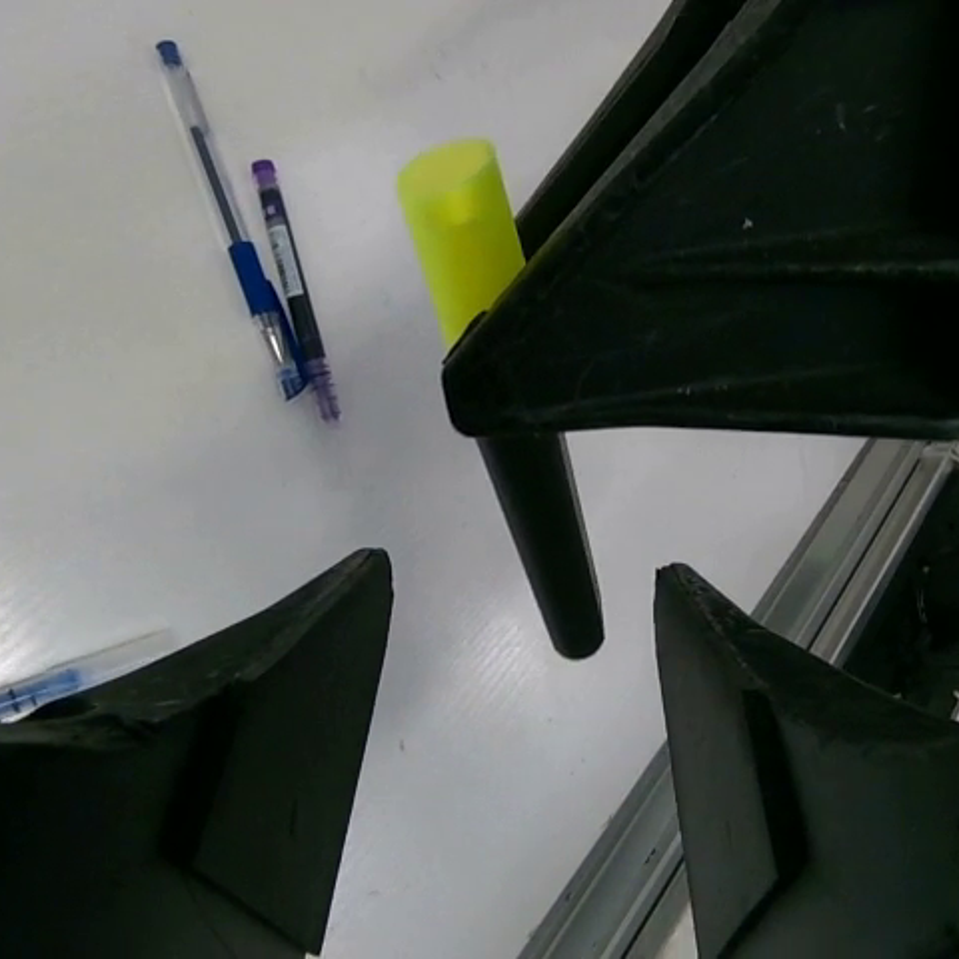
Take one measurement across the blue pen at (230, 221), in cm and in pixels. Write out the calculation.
Real span ≈ 14.9 cm
Endpoints: (159, 42), (299, 393)
Apparent span = √((299 − 159)² + (393 − 42)²) = 378 px
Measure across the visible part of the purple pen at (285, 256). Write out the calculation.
Real span ≈ 11.3 cm
Endpoints: (259, 160), (330, 422)
Apparent span = √((330 − 259)² + (422 − 160)²) = 271 px
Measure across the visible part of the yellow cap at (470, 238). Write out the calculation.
Real span ≈ 1.5 cm
Endpoints: (418, 255), (514, 225)
Apparent span = √((514 − 418)² + (255 − 225)²) = 101 px
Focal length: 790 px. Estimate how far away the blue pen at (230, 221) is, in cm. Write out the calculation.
Distance = focal length × real span ÷ apparent span = 790 × 14.9 ÷ 378 = 31.1 cm
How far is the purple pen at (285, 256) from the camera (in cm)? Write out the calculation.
Distance = focal length × real span ÷ apparent span = 790 × 11.3 ÷ 271 = 32.9 cm
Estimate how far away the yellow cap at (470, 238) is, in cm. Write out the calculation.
Distance = focal length × real span ÷ apparent span = 790 × 1.5 ÷ 101 = 11.7 cm
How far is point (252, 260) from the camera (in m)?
0.317
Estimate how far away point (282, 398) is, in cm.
32.3
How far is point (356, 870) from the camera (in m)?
0.318
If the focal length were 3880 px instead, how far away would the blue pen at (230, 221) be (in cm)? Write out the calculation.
Distance = focal length × real span ÷ apparent span = 3880 × 14.9 ÷ 378 = 152.9 cm
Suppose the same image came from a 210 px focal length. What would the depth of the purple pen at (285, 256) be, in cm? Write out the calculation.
Distance = focal length × real span ÷ apparent span = 210 × 11.3 ÷ 271 = 8.8 cm
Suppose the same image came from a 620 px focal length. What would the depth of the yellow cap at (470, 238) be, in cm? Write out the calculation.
Distance = focal length × real span ÷ apparent span = 620 × 1.5 ÷ 101 = 9.2 cm
